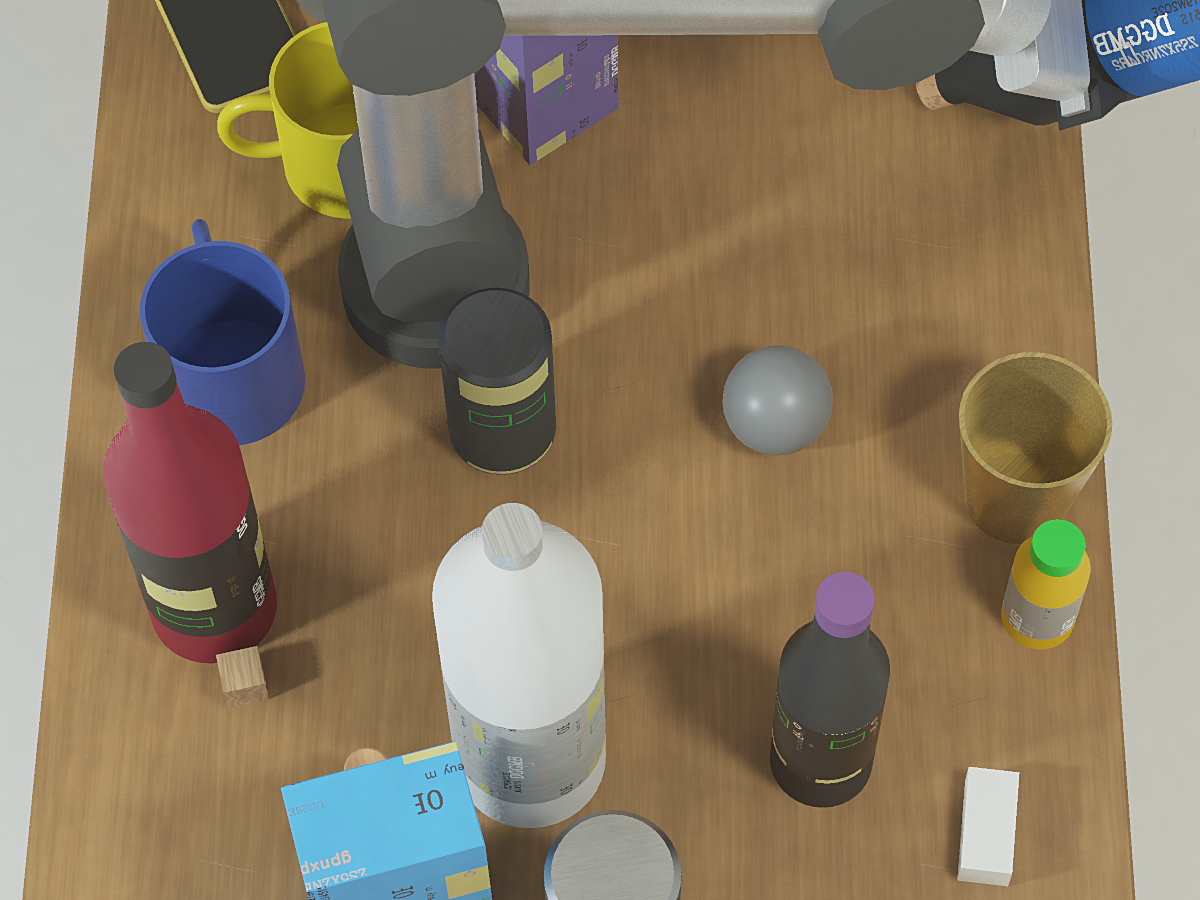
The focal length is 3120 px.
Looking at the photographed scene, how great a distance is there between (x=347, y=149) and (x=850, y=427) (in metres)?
0.350

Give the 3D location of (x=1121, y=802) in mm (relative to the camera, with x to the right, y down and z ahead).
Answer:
(302, 204, 1808)

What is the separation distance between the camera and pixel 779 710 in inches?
68.12

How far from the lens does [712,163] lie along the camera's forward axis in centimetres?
200.4

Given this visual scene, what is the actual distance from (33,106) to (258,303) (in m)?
0.948

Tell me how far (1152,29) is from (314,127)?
0.539 metres

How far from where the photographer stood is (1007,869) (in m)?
1.767

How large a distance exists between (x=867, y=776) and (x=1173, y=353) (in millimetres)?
974

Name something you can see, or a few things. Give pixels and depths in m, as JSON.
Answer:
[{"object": "mug", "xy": [225, 327], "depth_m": 1.949}, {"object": "ball", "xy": [777, 400], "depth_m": 1.856}]

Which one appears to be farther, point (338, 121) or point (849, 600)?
point (338, 121)

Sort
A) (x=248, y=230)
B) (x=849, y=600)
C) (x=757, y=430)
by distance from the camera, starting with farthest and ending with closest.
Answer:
(x=248, y=230) → (x=757, y=430) → (x=849, y=600)

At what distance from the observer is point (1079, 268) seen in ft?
6.454

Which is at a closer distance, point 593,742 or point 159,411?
point 159,411

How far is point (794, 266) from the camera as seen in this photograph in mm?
1970

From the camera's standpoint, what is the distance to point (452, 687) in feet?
5.460

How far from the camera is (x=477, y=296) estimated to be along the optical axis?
1.822 metres

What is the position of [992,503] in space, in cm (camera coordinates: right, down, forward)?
(23.0, 3.1, 183.0)

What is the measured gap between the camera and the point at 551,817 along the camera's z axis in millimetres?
1794
